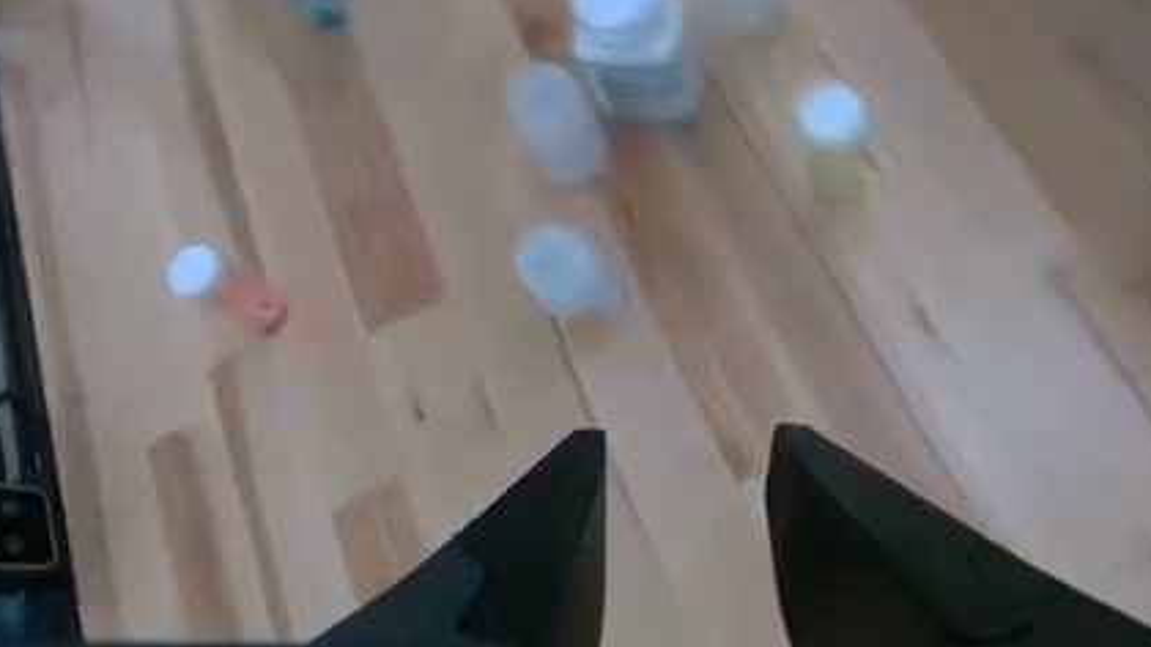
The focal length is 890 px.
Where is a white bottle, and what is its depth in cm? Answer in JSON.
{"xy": [634, 53], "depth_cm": 38.0}
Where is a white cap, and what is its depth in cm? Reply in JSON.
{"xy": [195, 267], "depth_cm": 40.8}
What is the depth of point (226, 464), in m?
0.442
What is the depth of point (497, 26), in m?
0.489
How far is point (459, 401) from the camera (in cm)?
42.2
